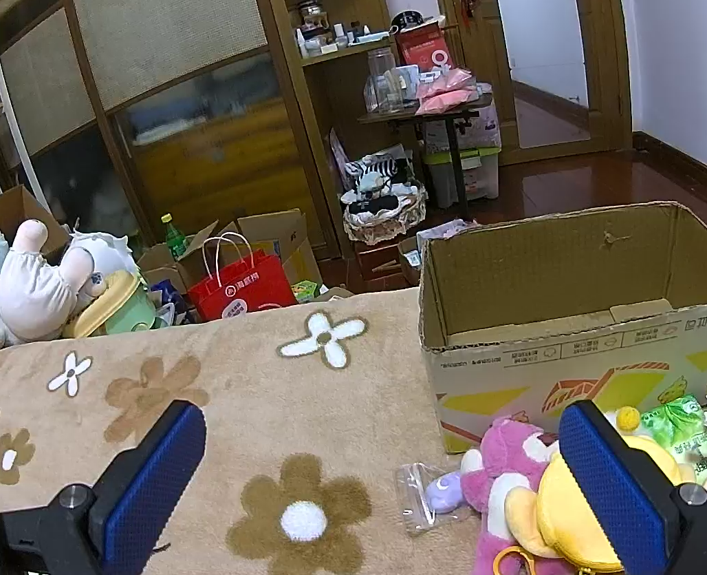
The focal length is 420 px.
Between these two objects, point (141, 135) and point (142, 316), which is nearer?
point (142, 316)

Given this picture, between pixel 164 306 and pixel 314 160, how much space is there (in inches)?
24.90

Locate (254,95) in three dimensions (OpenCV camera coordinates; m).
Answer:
(-0.321, -0.602, 1.224)

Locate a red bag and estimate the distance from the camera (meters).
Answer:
[241,291], 0.955 meters

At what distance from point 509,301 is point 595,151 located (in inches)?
72.68

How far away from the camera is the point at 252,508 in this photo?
29.1 centimetres

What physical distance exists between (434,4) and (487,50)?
11.79 inches

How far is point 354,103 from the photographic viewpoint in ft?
4.405

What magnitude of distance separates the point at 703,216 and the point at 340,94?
4.538ft

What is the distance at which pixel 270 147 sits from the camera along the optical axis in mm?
1300

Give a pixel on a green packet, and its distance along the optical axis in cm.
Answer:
[681,429], 20.4 cm

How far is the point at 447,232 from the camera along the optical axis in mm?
1206

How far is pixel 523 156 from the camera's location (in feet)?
5.895

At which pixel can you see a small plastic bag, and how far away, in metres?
(423, 487), 0.268 metres

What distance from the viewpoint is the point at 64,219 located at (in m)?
1.447

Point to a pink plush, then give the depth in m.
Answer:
(503, 474), 0.224 m

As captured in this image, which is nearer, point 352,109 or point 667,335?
point 667,335

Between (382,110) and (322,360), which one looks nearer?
(322,360)

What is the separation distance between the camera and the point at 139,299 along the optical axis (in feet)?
2.671

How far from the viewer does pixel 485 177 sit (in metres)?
1.480

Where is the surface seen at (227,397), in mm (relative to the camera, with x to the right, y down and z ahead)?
(-127, 109, 403)

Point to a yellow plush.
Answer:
(554, 515)
